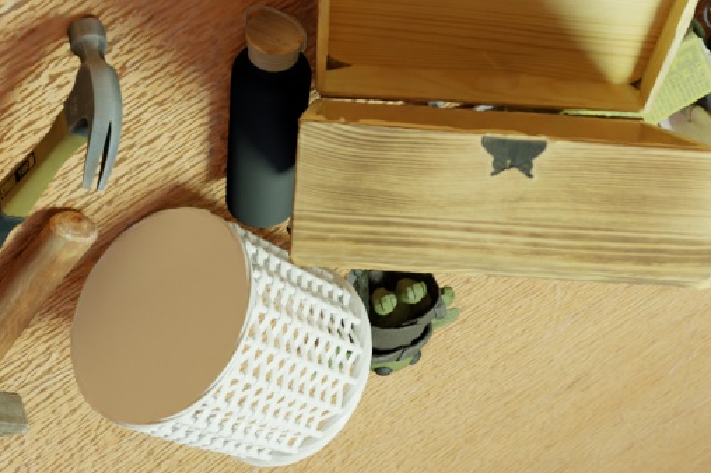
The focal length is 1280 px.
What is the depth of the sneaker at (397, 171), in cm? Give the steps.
Edge pixels: (294, 180), (532, 180)
Real size across the view: about 21.3 cm
Size in pixels = 532 - 294 = 238 px
Distance from the camera = focal length * real size / size in pixels = 1280 * 21.3 / 238 = 114.6 cm
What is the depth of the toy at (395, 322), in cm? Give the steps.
Edge pixels: (356, 294), (455, 294)
Real size across the view: about 10.4 cm
Size in pixels = 455 - 356 = 99 px
Distance from the camera = focal length * real size / size in pixels = 1280 * 10.4 / 99 = 134.5 cm
